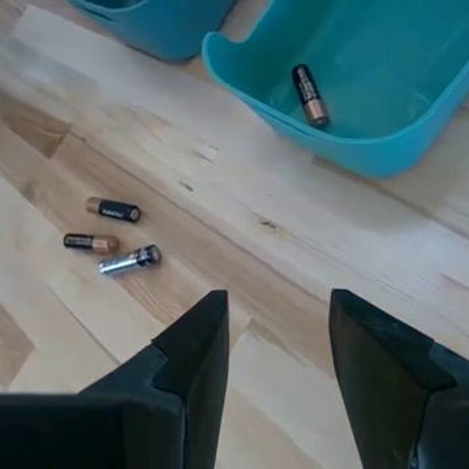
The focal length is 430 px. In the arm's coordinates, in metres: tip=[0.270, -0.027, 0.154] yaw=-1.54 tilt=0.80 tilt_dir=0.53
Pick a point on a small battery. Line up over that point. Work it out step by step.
Small battery: at (145, 258)
Spot straight below the gripper: (375, 350)
Gap right in the image ≈ -0.156 m
Gap up in the image ≈ 0.069 m
Image right, in the arm's axes = (cos(yaw), sin(yaw)) = (cos(-1.54), sin(-1.54)) = (0.031, -1.000)
Image up, in the arm's axes = (-sin(yaw), cos(yaw)) = (1.000, 0.031)
Move = gap right * image right + gap up * image up = -0.156 * (0.031, -1.000) + 0.069 * (1.000, 0.031) = (0.064, 0.158) m
Goal = tip + move = (0.270, -0.027) + (0.064, 0.158) = (0.334, 0.131) m
Distance to move = sqrt(0.064^2 + 0.158^2) = 0.170 m
Lined up to begin with (within 0.02 m)? 0.170 >= 0.02, so no
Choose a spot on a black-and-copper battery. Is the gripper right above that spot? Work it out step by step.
Black-and-copper battery: at (119, 210)
Spot straight below the gripper: (375, 350)
Gap right in the image ≈ -0.184 m
Gap up in the image ≈ 0.112 m
Image right, in the arm's axes = (cos(yaw), sin(yaw)) = (cos(-1.54), sin(-1.54)) = (0.031, -1.000)
Image up, in the arm's axes = (-sin(yaw), cos(yaw)) = (1.000, 0.031)
Move = gap right * image right + gap up * image up = -0.184 * (0.031, -1.000) + 0.112 * (1.000, 0.031) = (0.106, 0.187) m
Goal = tip + move = (0.270, -0.027) + (0.106, 0.187) = (0.376, 0.160) m
Distance to move = sqrt(0.106^2 + 0.187^2) = 0.215 m
Lined up (within 0.02 m)? 0.215 >= 0.02, so no
